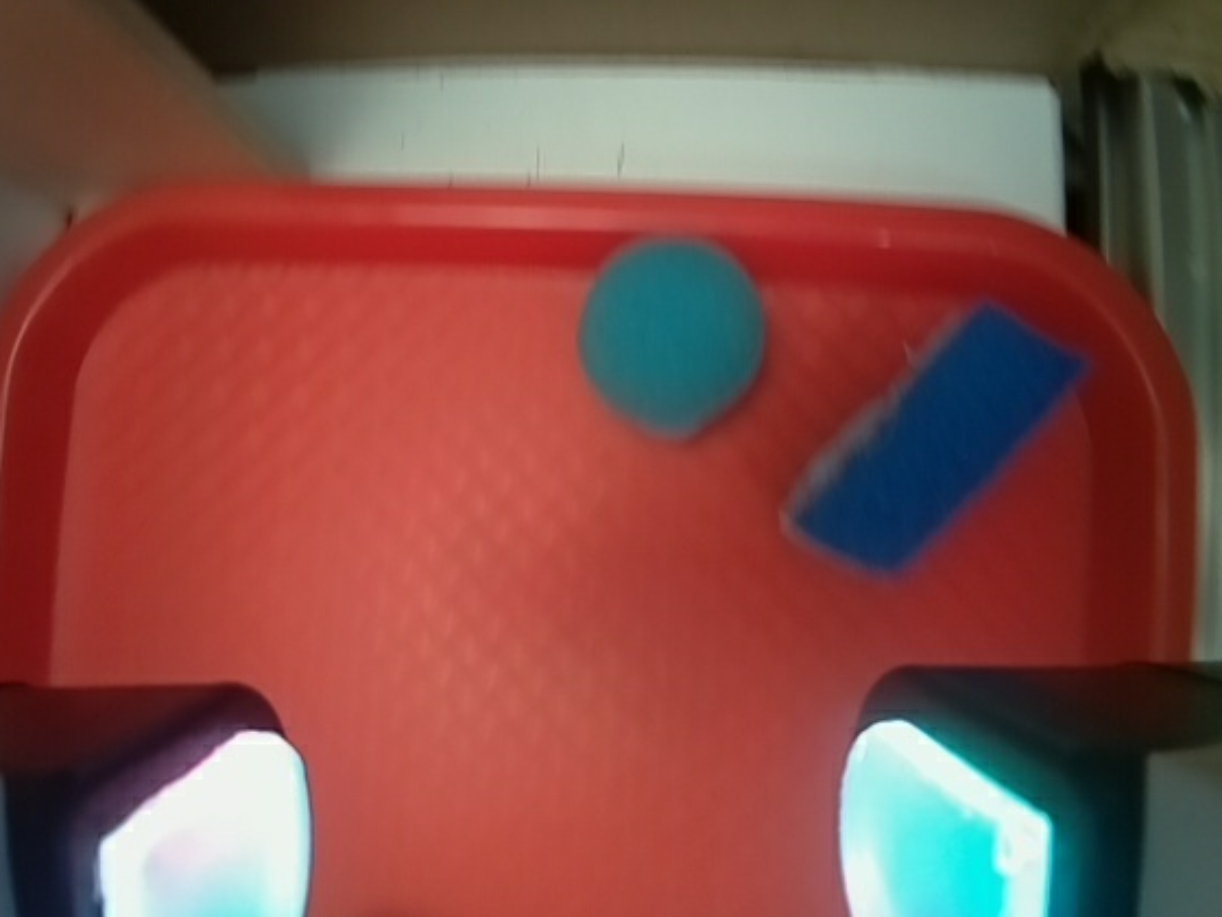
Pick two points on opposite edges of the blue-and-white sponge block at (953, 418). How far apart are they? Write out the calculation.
True size ≈ 7.1 cm
Edge pixels: (828, 549), (1037, 332)
Apparent size = √((1037 - 828)² + (549 - 332)²) = 301 px
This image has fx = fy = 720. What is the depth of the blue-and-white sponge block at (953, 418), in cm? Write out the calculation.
Depth = focal length × true size / apparent size = 720 × 7.1 / 301 = 17.0 cm
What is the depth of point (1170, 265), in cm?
17.2
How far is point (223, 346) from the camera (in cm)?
19.1
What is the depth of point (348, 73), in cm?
19.5
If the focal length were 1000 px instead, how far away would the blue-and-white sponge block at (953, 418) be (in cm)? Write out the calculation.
Depth = focal length × true size / apparent size = 1000 × 7.1 / 301 = 23.6 cm
